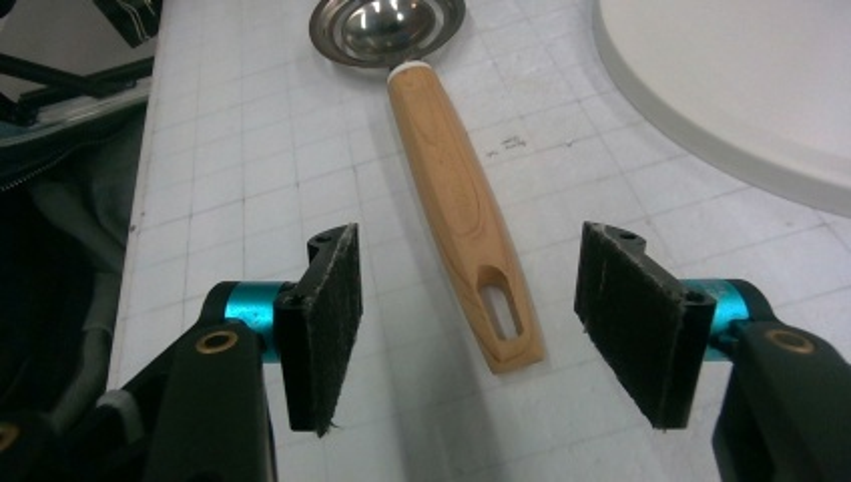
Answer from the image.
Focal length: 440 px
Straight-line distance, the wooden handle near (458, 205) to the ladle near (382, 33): 12.0 centimeters.
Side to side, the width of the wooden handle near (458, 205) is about 2.1 centimeters.
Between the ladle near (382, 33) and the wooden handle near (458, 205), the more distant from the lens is the ladle.
